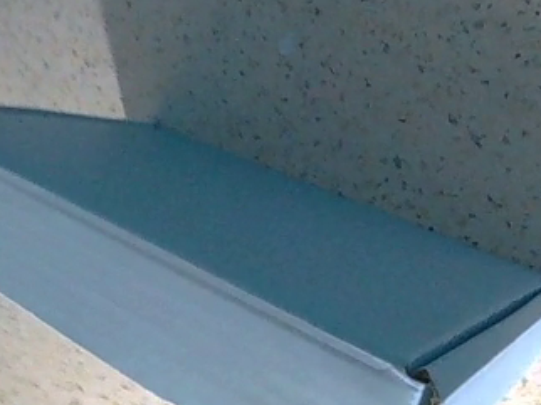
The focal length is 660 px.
Q: Please compare the spot at pixel (0, 323) and the box at (209, 261) and say which is nearer to the camera. Format: JSON
A: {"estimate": "box at (209, 261)"}
Q: I need to know: is the spot at pixel (266, 363) nearer the camera than the spot at pixel (491, 63) is? Format: JSON
A: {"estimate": true}
Q: Measure how far the box at (209, 261) and the spot at pixel (96, 138) are from each other. Measure in centimeters. Format: JSON
A: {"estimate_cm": 12.0}
Q: How much distance separates the camera from the spot at pixel (84, 229) in centimeters? Format: JSON
A: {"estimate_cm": 15.4}
Q: What is the depth value of the spot at pixel (224, 316) in centimeters? Format: JSON
A: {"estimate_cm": 13.1}
Q: What's the distance from my viewpoint to the spot at pixel (99, 254) in centimeters? Format: JSON
A: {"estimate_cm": 15.1}
Q: What depth would a depth sensor at the camera report for the spot at pixel (96, 138) in centimeters? Format: JSON
A: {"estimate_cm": 24.6}
